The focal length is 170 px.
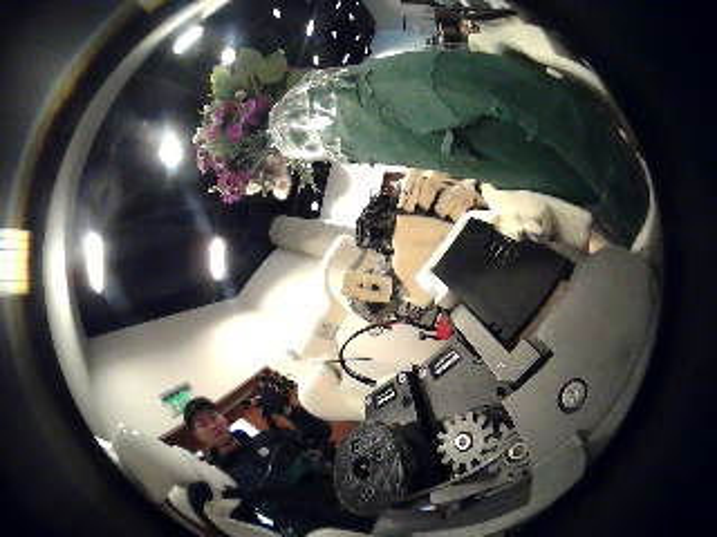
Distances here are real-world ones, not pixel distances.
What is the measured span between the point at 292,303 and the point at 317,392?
2440 millimetres

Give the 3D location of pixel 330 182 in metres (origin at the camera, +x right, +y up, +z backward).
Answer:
(-0.631, 2.283, -4.410)

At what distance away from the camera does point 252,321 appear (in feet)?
7.600

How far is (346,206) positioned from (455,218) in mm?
4453

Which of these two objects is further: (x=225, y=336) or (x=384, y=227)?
(x=225, y=336)

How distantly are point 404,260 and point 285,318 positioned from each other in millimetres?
2575

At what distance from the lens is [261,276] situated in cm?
324.8

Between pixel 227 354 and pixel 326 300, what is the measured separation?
2.117 meters

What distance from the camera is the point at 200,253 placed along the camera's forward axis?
226.6 cm

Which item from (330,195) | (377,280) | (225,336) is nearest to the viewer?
(377,280)

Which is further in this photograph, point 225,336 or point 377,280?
point 225,336

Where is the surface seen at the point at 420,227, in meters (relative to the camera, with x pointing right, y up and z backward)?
(0.082, 0.046, -0.197)

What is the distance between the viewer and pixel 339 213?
4.465 metres

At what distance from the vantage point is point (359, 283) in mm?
166

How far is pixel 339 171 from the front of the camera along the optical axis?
4.294 metres

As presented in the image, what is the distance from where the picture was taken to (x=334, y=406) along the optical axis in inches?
12.62

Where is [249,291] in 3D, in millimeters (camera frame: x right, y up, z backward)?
(-2011, -537, -2968)

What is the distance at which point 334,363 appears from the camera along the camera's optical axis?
39.7 centimetres

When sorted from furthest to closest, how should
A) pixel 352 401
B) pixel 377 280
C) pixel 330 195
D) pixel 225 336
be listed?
pixel 330 195, pixel 225 336, pixel 352 401, pixel 377 280

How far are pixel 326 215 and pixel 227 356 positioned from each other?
156.13 inches

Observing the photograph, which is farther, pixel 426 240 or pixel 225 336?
pixel 225 336

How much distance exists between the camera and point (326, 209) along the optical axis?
455.4cm

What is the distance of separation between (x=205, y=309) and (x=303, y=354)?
3149 mm
